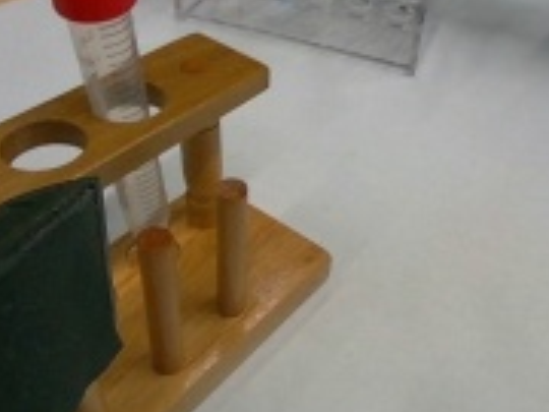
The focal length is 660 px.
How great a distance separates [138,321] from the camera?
23.6cm

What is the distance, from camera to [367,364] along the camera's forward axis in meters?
0.24

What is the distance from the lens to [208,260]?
25.6 cm

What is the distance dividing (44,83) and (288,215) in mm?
159

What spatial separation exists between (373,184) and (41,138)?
160mm

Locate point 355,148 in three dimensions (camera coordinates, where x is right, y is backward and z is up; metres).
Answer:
(0.042, -0.334, 0.030)

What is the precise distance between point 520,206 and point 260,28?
194 millimetres

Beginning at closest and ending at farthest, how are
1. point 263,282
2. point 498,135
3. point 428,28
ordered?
1. point 263,282
2. point 498,135
3. point 428,28

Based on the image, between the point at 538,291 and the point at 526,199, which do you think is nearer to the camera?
the point at 538,291

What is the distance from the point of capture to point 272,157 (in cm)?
32.7

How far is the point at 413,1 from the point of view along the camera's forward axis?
354mm

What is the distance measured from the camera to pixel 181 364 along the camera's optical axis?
0.22 m

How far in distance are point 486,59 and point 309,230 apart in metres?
0.19

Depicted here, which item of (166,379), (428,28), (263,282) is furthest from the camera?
(428,28)

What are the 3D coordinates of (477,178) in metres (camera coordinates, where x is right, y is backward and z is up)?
(0.101, -0.319, 0.014)

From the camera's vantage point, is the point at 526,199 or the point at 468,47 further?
the point at 468,47

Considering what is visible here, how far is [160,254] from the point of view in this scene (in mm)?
185

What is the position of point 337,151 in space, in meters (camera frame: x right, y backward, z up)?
(0.032, -0.331, 0.028)

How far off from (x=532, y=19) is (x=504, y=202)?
20.6 centimetres

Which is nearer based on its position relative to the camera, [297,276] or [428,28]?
[297,276]

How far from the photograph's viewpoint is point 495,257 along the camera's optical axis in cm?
28.0

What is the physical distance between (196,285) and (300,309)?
41mm

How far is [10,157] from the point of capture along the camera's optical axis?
7.71 inches
